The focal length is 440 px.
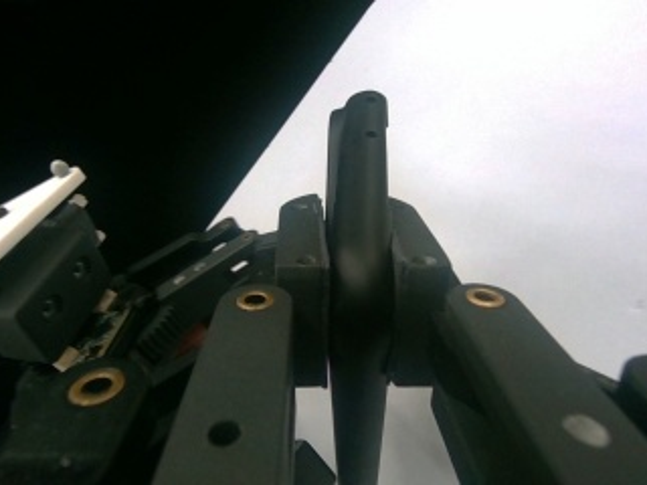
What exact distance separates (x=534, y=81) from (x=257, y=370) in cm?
32.1

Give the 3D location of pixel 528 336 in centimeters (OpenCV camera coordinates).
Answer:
(3.1, 1.4, 6.7)

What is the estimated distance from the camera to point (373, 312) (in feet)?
0.271

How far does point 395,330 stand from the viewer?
3.31 inches

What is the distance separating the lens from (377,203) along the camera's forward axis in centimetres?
9.5

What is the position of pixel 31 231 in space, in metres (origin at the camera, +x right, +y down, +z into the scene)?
(-0.106, -0.004, 0.155)

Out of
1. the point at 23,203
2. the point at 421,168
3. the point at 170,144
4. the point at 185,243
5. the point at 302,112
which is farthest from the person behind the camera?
the point at 170,144

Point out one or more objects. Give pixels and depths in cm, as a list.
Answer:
- black phone case (356, 251): 8.5 cm

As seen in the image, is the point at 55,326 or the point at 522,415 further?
the point at 55,326

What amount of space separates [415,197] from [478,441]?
0.278 meters

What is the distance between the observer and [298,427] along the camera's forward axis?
0.973ft

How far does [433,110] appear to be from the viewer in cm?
36.2

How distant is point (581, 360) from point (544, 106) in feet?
0.560

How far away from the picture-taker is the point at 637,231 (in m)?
0.221

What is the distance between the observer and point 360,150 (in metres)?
0.109

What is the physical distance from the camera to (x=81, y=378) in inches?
2.39

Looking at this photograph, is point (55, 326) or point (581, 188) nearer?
point (55, 326)

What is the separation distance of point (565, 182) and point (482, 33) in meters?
0.180
